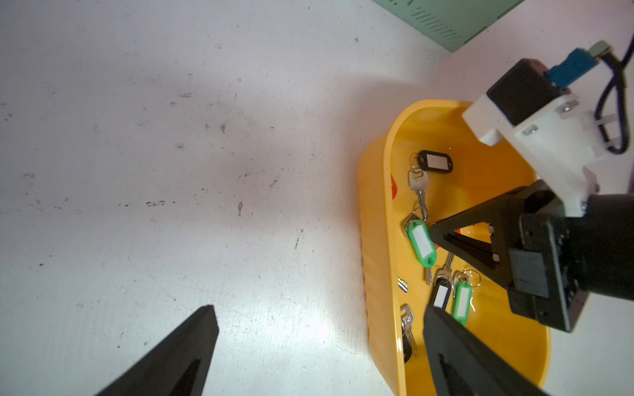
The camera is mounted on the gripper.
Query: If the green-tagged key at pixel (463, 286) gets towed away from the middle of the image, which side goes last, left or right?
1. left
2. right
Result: 1
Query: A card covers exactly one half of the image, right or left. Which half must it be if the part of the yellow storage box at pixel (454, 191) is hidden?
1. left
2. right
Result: 2
